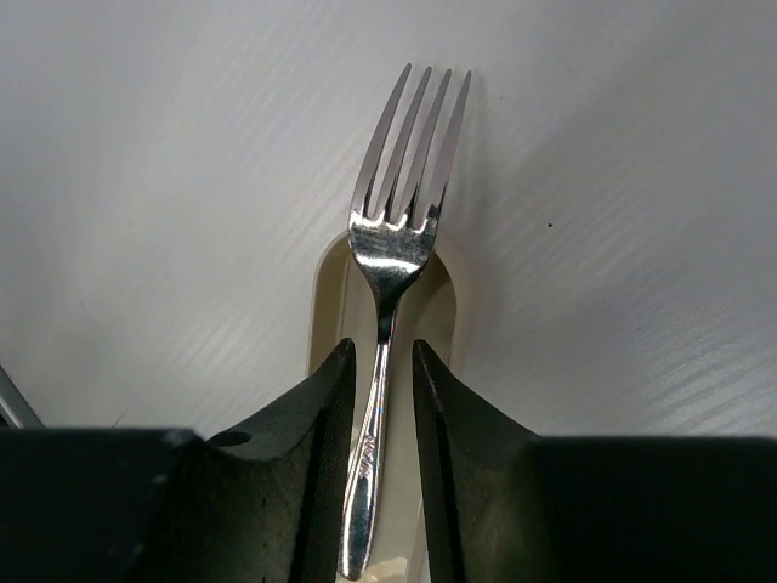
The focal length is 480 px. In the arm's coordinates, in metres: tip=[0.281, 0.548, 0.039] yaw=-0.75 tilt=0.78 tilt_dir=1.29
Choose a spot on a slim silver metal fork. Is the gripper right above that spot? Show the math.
Slim silver metal fork: pixel (392, 239)
Where the gripper would land: (381, 348)
Offset right in the picture ≈ 0.008 m
Offset up in the picture ≈ 0.034 m
Picture right, in the arm's axes = (cos(yaw), sin(yaw)) = (cos(-0.75), sin(-0.75)) = (0.732, -0.682)
Picture up, in the arm's axes = (-sin(yaw), cos(yaw)) = (0.682, 0.732)
Move = offset right · picture right + offset up · picture up = 0.008 · (0.732, -0.682) + 0.034 · (0.682, 0.732) = (0.029, 0.019) m
Target = tip + move = (0.281, 0.548) + (0.029, 0.019) = (0.310, 0.567) m
Length of the move = √(0.029² + 0.019²) = 0.035 m
Lined up (within 0.02 m)? 0.035 ≥ 0.02, so no
